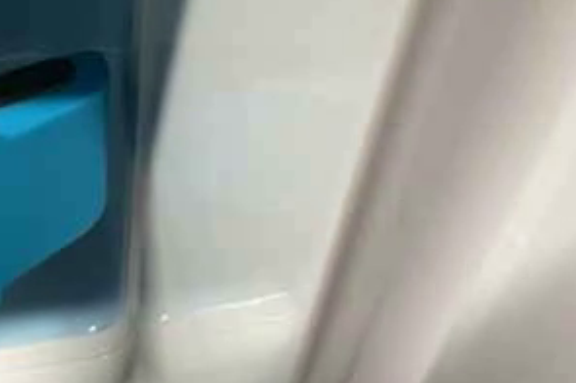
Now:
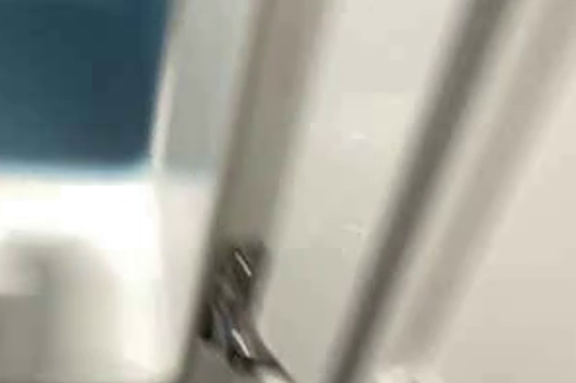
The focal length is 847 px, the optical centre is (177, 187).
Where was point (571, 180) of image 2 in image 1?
out of view
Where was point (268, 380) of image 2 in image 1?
out of view
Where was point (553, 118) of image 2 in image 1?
out of view
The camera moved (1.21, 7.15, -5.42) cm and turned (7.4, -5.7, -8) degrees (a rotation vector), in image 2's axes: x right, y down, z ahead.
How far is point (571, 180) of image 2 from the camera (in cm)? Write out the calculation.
Same point in image 1: out of view, so can't triangulate
Depth by eye ~ 11.8 cm
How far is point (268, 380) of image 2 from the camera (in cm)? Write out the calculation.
Same point in image 1: out of view, so can't triangulate
Depth by eye ~ 19.0 cm
